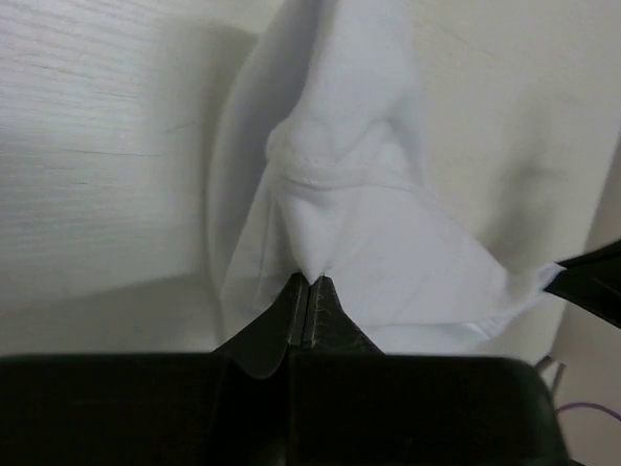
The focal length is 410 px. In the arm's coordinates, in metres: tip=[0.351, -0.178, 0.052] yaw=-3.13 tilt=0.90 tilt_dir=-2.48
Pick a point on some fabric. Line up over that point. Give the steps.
Fabric: pixel (319, 190)
Spot straight below the gripper: (240, 248)
Gap right in the picture ≈ 0.015 m
Gap up in the picture ≈ 0.031 m
Picture right, in the arm's axes = (cos(yaw), sin(yaw)) = (cos(-3.13), sin(-3.13)) = (-1.000, -0.012)
Picture up, in the arm's axes = (-sin(yaw), cos(yaw)) = (0.012, -1.000)
Move = gap right × picture right + gap up × picture up = 0.015 × (-1.000, -0.012) + 0.031 × (0.012, -1.000) = (-0.015, -0.031) m
Target = tip + move = (0.351, -0.178) + (-0.015, -0.031) = (0.336, -0.209) m
Length of the move = √((-0.015)² + (-0.031)²) = 0.034 m
Lined up already (within 0.02 m)? 0.034 ≥ 0.02, so no
